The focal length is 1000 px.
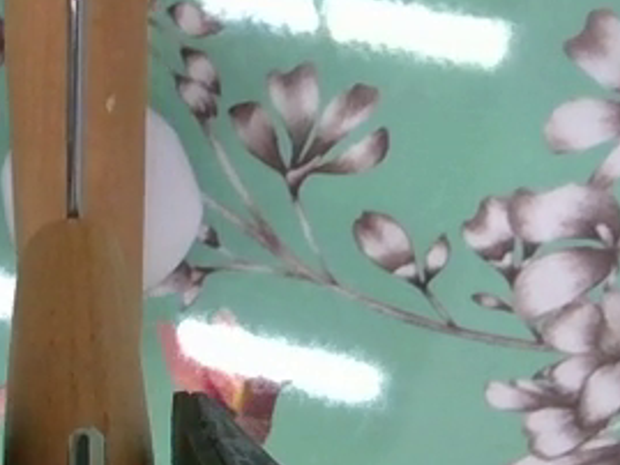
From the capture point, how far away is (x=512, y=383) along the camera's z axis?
0.32m

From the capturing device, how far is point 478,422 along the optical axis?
0.33 meters

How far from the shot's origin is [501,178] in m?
0.30

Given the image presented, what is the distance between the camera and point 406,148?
298 mm

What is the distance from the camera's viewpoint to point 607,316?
12.69 inches

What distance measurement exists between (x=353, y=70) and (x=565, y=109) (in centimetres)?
6.1

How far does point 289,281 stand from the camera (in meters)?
0.30

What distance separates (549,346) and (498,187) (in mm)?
53

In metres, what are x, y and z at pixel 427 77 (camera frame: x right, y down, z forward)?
(0.031, -0.043, 0.293)

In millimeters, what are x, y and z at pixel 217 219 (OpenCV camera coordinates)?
(-28, -4, 292)

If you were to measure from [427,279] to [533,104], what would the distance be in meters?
0.06

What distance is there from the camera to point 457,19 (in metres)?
0.29

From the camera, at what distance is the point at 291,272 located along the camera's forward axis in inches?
11.87

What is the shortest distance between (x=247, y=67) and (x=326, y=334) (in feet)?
0.28

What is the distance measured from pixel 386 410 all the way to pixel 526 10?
12.4cm

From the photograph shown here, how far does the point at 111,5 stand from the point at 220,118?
93mm

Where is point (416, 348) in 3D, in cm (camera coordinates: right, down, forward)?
(3.0, 3.5, 31.5)

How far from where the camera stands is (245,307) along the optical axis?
302 mm
